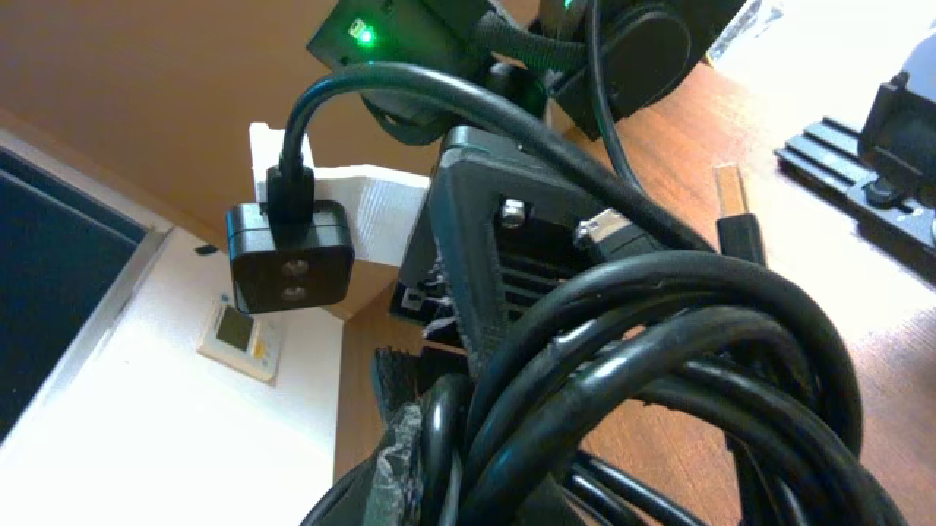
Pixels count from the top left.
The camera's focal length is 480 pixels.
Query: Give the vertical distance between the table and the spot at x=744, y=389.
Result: 14 inches
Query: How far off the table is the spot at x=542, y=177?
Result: 14 inches
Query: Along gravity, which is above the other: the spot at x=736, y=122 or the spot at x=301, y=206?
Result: the spot at x=301, y=206
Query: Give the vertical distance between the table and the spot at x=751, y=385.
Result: 14 inches
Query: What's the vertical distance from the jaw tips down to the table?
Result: 15 inches
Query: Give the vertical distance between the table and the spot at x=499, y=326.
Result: 14 inches
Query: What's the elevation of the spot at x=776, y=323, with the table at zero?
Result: 14 inches
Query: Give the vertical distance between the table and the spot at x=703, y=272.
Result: 14 inches
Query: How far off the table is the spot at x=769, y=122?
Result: 0 inches
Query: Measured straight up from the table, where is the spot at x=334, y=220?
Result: 15 inches
